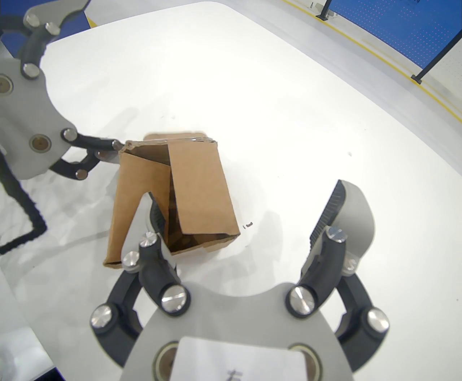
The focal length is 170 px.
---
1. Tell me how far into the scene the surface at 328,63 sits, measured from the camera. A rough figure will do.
around 175cm
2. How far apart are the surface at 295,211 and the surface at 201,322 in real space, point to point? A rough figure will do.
around 19cm
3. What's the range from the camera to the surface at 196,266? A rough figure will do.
around 17cm
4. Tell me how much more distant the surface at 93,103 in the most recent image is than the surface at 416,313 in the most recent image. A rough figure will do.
around 5cm
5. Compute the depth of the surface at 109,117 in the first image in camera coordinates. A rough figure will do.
around 23cm
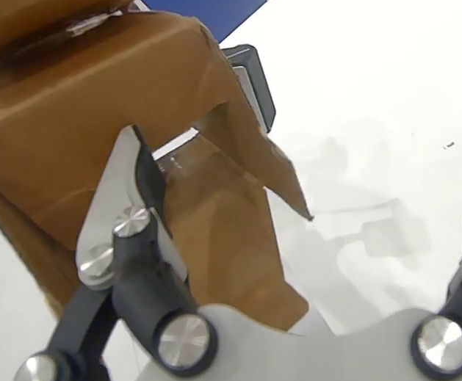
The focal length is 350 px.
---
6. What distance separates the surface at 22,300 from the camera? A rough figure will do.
around 167cm
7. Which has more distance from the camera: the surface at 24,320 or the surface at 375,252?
the surface at 24,320
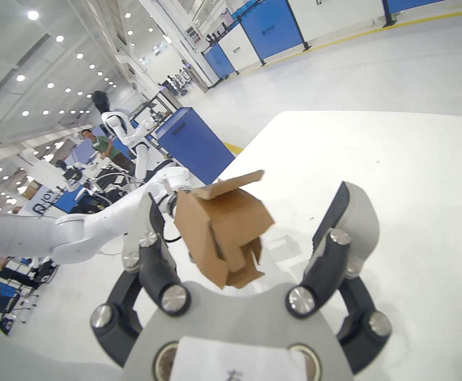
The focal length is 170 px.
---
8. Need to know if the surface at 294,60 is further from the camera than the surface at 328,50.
yes
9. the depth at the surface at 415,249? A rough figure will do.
around 27cm
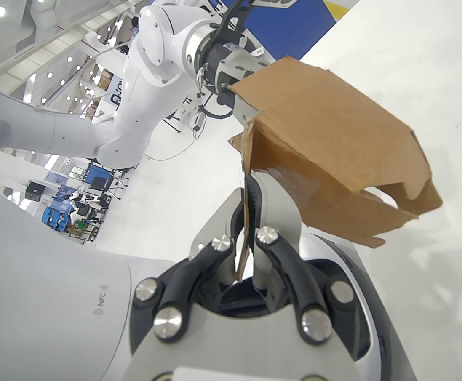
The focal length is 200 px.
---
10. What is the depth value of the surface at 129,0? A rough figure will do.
around 490cm
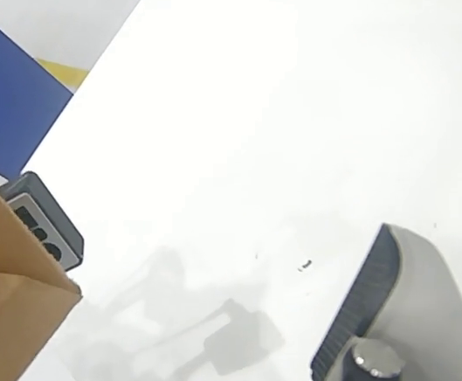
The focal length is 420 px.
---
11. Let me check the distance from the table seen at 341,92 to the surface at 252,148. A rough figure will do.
around 9cm
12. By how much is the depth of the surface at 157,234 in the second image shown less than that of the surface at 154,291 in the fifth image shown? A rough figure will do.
30cm
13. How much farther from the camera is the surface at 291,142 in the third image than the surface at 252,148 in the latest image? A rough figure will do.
21cm
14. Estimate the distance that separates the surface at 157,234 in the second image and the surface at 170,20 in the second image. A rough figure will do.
around 7cm
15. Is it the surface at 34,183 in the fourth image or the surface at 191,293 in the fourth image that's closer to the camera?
the surface at 191,293 in the fourth image
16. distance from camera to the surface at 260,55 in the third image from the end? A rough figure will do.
around 420cm
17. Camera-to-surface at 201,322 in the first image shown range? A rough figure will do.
around 5cm
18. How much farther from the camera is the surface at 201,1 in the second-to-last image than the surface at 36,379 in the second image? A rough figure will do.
159cm
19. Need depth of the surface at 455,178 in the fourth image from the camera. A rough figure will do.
around 22cm
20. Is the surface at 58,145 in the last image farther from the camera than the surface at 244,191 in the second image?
yes
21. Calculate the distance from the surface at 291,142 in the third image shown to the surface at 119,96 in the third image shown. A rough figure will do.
around 727cm
